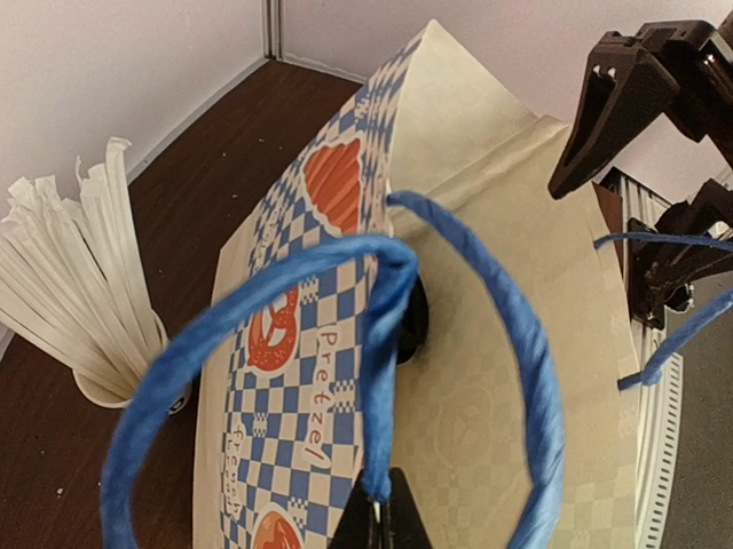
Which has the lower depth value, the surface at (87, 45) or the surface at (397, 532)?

The surface at (397, 532)

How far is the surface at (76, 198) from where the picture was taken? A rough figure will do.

40 cm

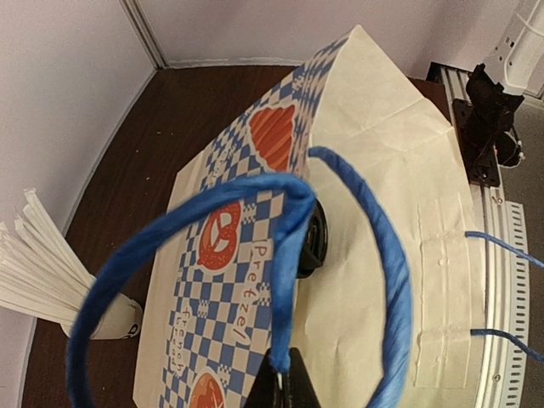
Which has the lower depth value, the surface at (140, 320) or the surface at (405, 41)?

The surface at (140, 320)

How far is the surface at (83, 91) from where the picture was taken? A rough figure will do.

48 cm

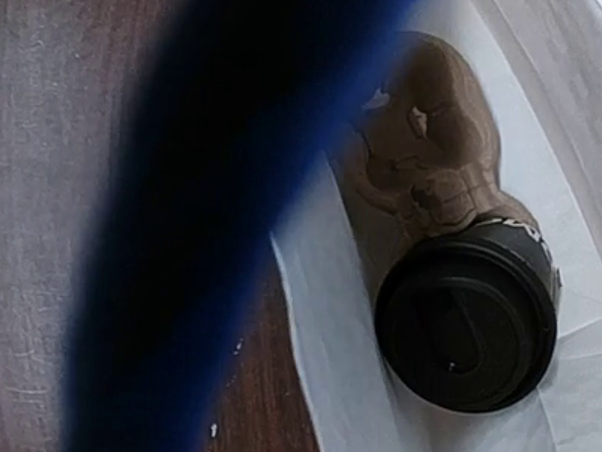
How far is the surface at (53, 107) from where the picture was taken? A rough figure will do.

32 cm

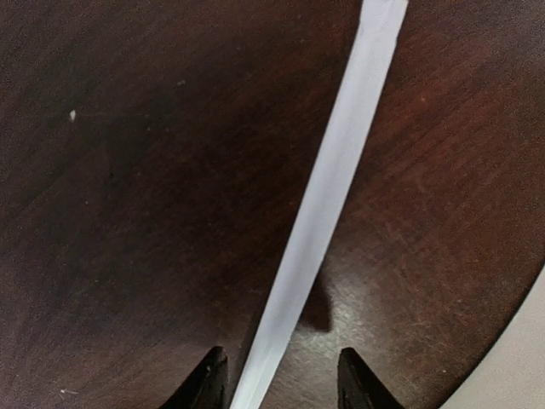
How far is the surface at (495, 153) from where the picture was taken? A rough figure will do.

9 cm

